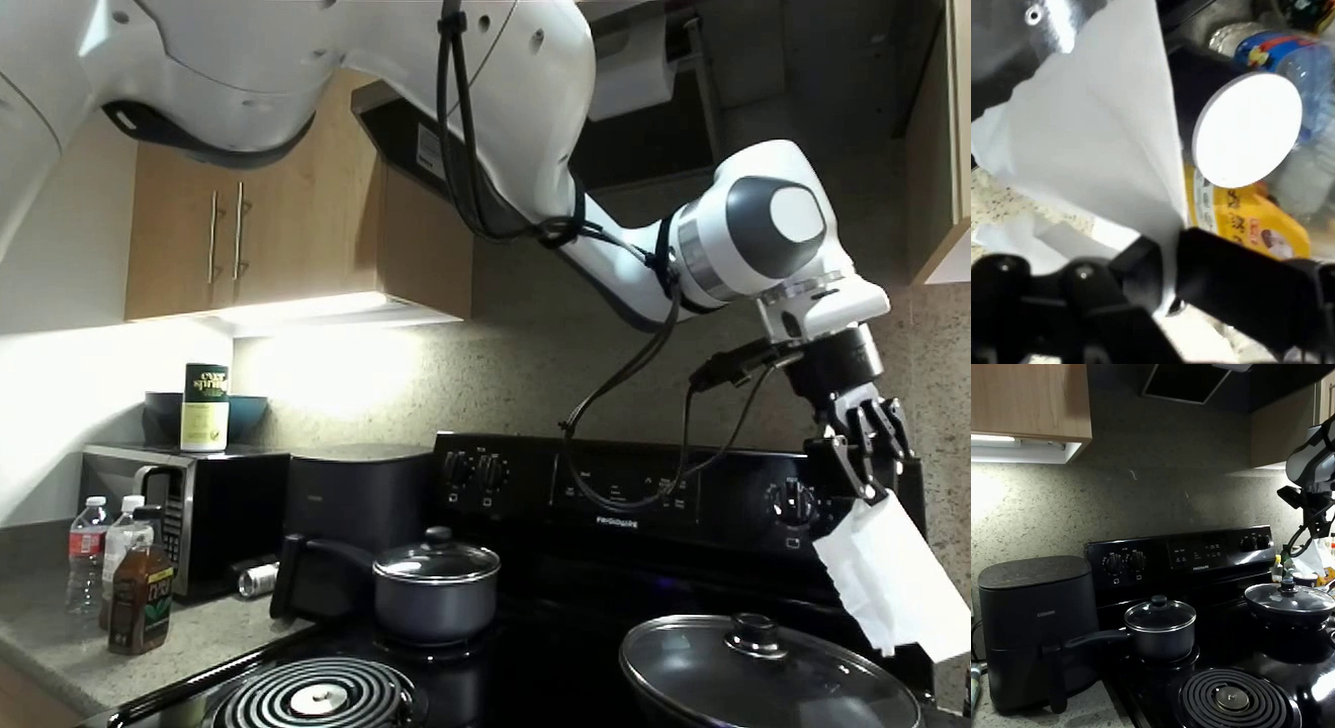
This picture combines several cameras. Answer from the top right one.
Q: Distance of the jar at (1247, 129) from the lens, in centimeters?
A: The depth is 38.4 cm.
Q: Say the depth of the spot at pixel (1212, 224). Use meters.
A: 0.518 m or so.
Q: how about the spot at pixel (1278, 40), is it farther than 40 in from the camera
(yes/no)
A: no
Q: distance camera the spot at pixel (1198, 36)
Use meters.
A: It's 0.495 m away.
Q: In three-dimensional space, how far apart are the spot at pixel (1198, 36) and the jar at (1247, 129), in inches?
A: Just about 5.8 in.
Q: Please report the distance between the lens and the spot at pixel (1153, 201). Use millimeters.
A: Roughly 160 mm.
